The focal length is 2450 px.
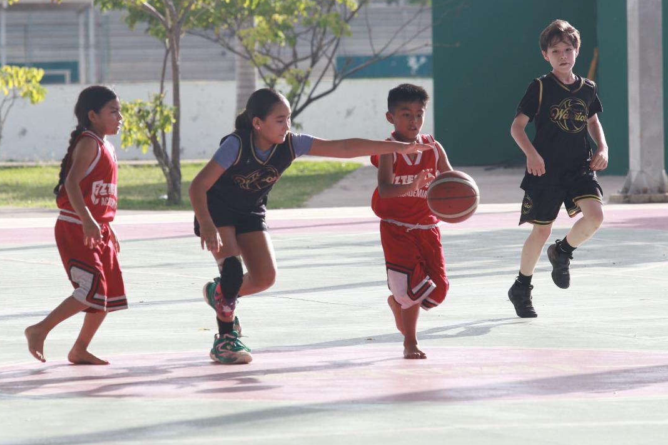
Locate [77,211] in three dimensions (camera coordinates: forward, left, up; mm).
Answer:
(11673, 1225, 52)

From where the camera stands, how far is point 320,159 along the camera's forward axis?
60.9m

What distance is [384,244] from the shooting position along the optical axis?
1294cm

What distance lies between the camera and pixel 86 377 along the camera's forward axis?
11.5 m

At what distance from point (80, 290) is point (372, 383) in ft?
5.32

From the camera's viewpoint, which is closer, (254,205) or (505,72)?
(254,205)

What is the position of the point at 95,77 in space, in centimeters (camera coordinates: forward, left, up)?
(7114, 696, 424)

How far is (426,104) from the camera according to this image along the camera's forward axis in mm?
12419

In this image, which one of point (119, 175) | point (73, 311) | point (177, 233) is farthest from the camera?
point (119, 175)

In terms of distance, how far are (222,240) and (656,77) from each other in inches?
855

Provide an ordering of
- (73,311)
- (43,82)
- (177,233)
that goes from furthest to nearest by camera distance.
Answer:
(43,82) > (177,233) > (73,311)

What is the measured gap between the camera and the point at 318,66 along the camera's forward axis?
7722 cm

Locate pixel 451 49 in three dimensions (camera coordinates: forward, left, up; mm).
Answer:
(49385, -2367, 3503)

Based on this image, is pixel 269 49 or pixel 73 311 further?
pixel 269 49

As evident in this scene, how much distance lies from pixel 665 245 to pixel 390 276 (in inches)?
413

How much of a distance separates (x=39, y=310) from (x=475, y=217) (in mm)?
13373

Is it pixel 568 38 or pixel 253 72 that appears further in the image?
pixel 253 72

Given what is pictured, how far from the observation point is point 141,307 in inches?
635

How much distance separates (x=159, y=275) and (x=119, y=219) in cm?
979

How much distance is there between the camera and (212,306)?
12.4 m

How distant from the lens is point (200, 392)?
10.8 meters

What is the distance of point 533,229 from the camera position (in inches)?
602

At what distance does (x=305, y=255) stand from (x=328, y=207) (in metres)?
11.5
